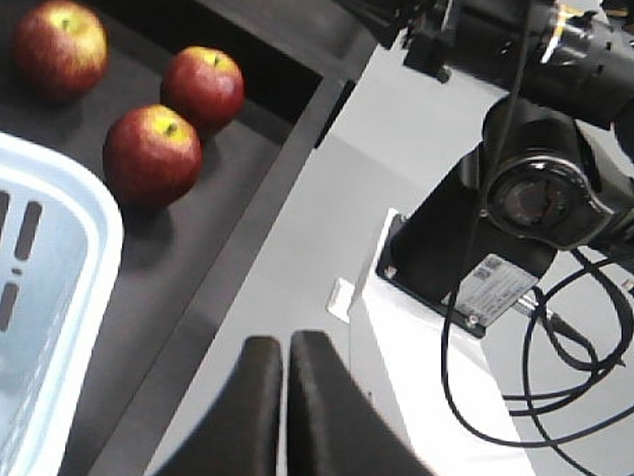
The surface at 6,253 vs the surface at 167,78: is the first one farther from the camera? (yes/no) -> No
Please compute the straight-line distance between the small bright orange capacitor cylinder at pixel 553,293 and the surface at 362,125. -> Not in this picture
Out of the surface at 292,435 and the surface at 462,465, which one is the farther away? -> The surface at 462,465
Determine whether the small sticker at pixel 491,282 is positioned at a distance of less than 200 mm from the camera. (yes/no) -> No
